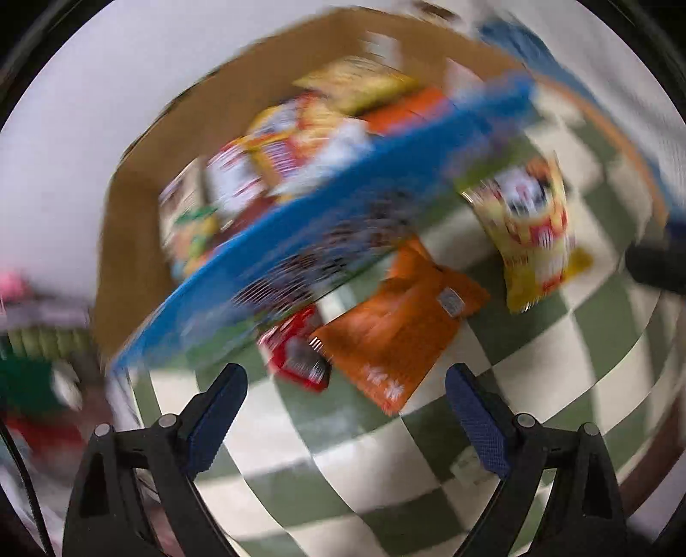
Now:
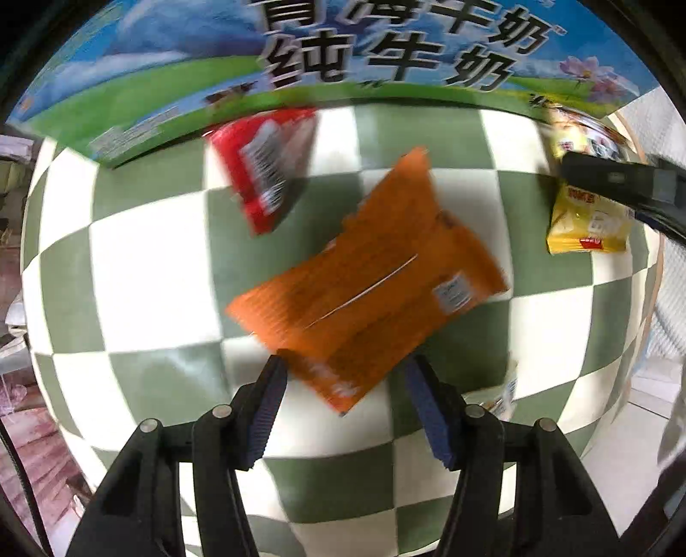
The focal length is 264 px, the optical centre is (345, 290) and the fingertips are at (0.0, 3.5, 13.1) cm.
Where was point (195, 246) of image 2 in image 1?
[279, 410]
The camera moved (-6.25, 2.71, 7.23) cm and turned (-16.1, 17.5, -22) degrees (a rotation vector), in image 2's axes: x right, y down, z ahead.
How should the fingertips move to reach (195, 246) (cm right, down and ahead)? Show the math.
Match in image 1: (279, 410)
Lens distortion: too large to triangulate
Estimated depth ≈ 11.2 cm
Right of the camera ≈ -7.3 cm
Down from the camera ≈ -2.1 cm
Offset = (right, down, depth) - fingertips = (-7.3, -2.1, 11.2) - (0.0, 3.5, 13.1) = (-7.3, -5.6, -1.9) cm
Would the fingertips close on that exact spot? no
